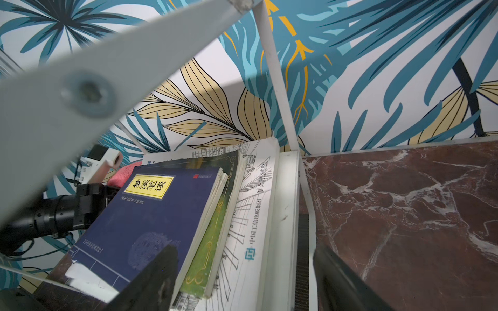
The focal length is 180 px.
Is the gripper going to be short of the pink fuzzy cloth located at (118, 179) even after moving 11 centimeters in the direction it points? Return a boolean. true
Give the lateral move that would center the gripper on the pink fuzzy cloth. Reply in plain English. Close to 24.2 centimeters to the left.
